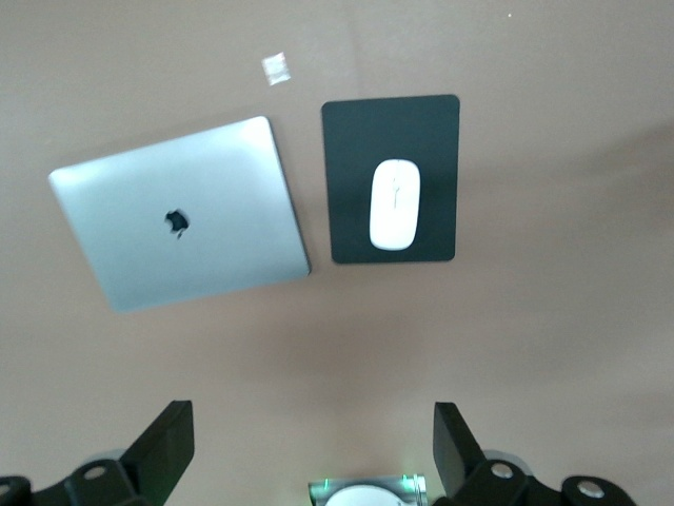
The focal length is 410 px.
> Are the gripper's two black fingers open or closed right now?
Open, with fingers apart
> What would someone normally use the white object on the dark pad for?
It is used to move the pointer and click on a computer.
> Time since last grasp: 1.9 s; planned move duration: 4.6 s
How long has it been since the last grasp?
1.9 s
> Can you tell how far the mouse @ (395, 203) is from the camera?
513 mm.
> From where this photo was taken, how far away is point (117, 23)?
468 mm.
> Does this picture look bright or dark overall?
Bright
